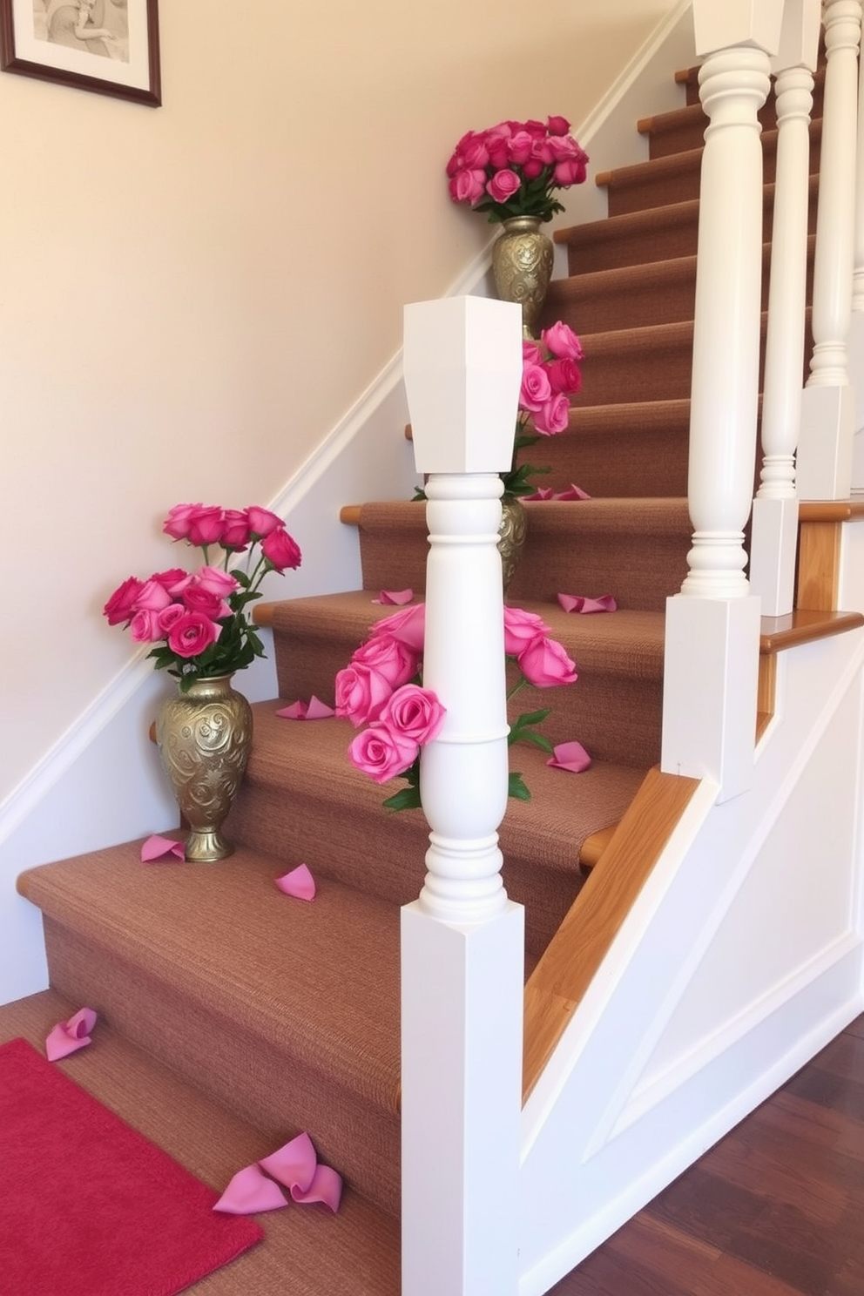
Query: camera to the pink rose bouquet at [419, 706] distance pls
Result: Maybe 1611 mm.
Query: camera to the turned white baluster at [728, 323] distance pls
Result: Maybe 1955 mm.
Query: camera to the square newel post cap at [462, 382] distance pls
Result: Maybe 1558 mm.
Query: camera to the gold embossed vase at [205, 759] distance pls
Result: Maybe 2415 mm.
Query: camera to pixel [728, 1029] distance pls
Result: Maybe 2198 mm.
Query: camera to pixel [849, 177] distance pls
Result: Maybe 2332 mm.
